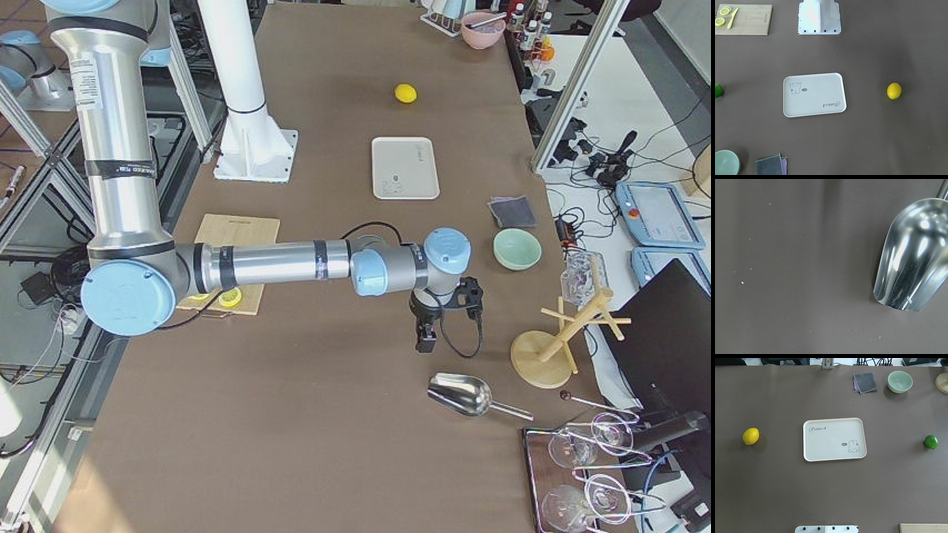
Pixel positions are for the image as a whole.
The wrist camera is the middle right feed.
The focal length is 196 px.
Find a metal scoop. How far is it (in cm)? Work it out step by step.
Position in the image: (916, 257)
Opposite edges: (908, 310), (934, 198)
Apparent size = √((934 - 908)² + (310 - 198)²) = 115 px
True size ≈ 14.2 cm
Distance from the camera = focal length · true size / apparent size = 196 · 14.2 / 115 = 24.2 cm
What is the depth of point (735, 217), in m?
0.277
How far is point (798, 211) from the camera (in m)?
0.275
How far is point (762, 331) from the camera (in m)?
0.287
